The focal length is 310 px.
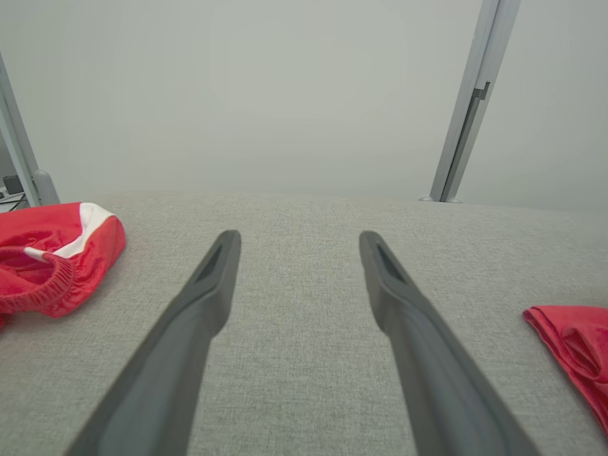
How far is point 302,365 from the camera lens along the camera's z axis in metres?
0.207

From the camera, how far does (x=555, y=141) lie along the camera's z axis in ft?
2.139

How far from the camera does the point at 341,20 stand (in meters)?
0.568

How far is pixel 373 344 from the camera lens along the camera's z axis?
221 millimetres

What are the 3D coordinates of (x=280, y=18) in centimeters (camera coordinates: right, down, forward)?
(-4.4, -39.9, 57.3)

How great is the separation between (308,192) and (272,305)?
529mm

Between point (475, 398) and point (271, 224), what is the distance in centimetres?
31.3

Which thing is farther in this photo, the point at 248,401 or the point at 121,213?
the point at 121,213

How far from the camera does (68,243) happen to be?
10.91 inches

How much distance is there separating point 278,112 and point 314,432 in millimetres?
614

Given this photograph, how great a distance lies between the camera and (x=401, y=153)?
69.3 centimetres

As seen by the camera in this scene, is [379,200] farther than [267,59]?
No

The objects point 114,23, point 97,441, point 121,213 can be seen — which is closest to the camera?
point 97,441

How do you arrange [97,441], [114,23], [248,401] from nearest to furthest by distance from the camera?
[97,441]
[248,401]
[114,23]

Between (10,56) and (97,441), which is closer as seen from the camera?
(97,441)

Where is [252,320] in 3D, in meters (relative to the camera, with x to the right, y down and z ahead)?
(-0.039, 0.070, 0.236)

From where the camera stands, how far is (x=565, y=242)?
347 millimetres

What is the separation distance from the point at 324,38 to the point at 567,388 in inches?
24.67

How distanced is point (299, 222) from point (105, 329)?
8.42 inches

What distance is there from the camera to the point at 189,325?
6.9 centimetres

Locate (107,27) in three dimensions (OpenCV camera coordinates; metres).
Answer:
(-0.394, -0.402, 0.598)

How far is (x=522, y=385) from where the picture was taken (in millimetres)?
198

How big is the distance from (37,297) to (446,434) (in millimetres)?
258
